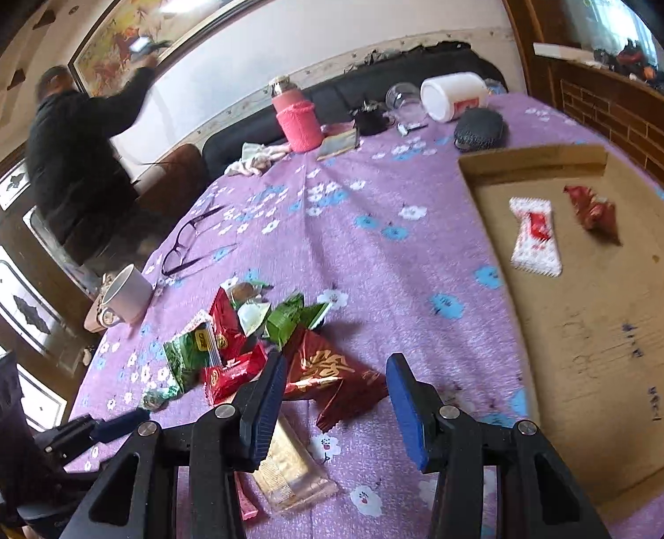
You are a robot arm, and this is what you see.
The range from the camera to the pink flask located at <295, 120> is 517 millimetres.
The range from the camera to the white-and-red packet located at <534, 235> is 160 millimetres.
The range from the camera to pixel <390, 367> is 106 millimetres.
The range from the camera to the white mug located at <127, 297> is 325 millimetres.
